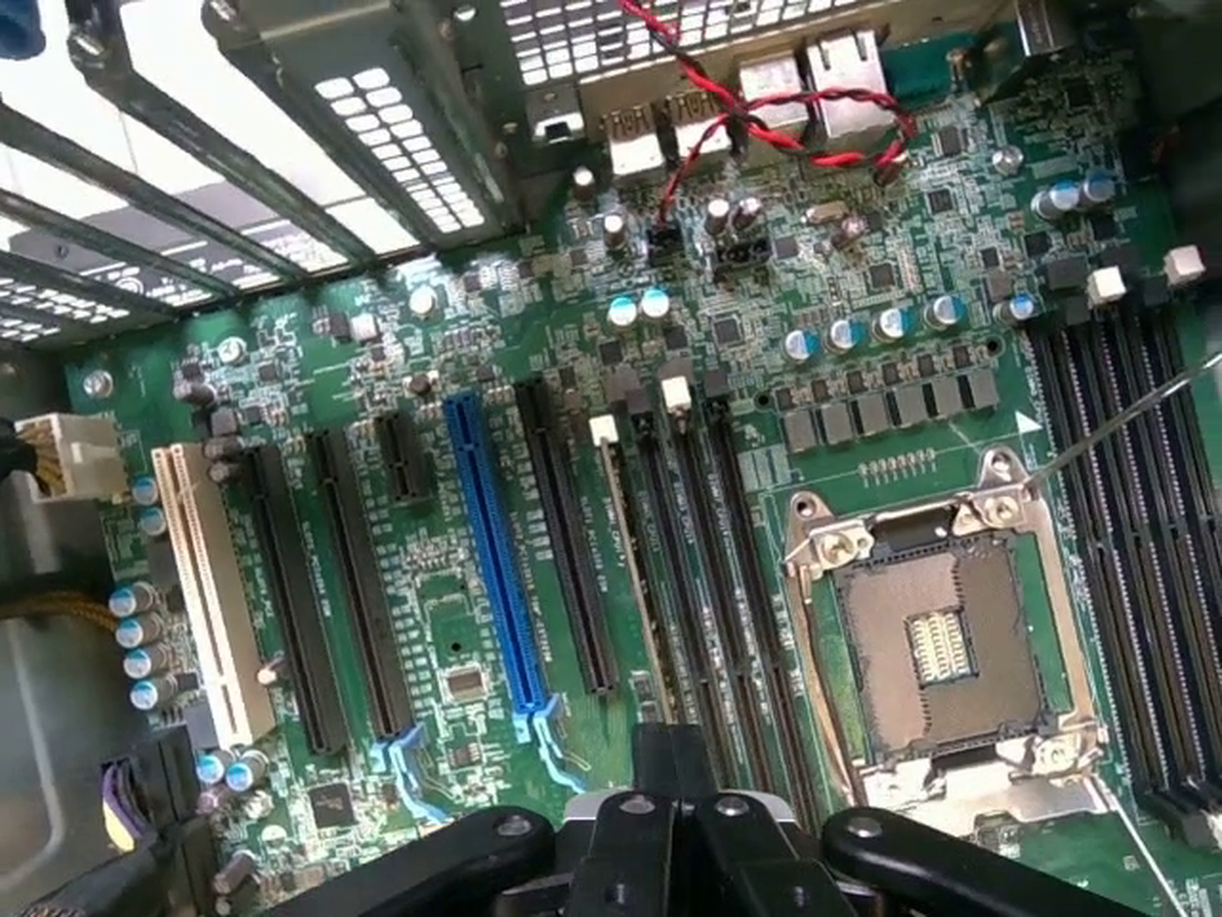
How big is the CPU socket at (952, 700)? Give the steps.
Actual size ≈ 8.7 cm
Edges: (911, 505), (978, 819)
Size in pixels = √((978 - 911)² + (819 - 505)²) = 321 px
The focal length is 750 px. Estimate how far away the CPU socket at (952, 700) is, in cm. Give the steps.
Distance = focal length · actual size / size in pixels = 750 · 8.7 / 321 = 20.3 cm
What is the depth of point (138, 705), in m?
0.212
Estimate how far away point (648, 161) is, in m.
0.199
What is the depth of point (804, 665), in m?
0.213
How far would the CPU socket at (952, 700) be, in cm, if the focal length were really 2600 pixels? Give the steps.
Distance = focal length · actual size / size in pixels = 2600 · 8.7 / 321 = 70.5 cm
